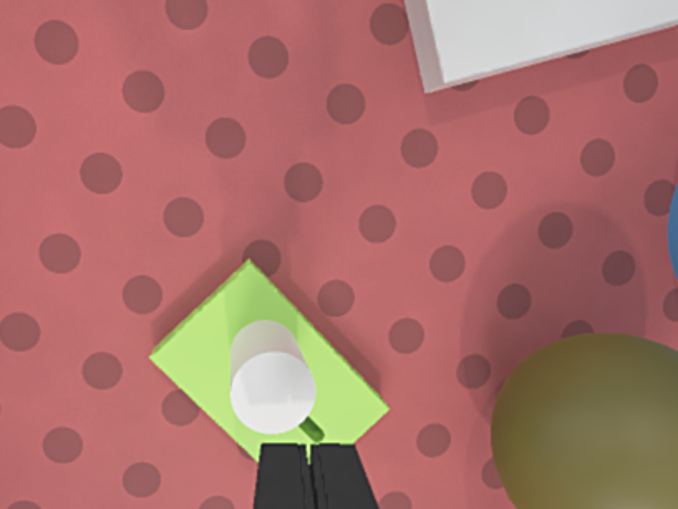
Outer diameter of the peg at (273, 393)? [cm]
2.2
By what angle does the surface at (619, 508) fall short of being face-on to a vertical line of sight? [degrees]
37
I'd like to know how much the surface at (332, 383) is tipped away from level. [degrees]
0
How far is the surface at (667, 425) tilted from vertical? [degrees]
53
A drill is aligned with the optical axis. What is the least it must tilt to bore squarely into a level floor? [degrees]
13
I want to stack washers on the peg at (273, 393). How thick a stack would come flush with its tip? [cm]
3.6
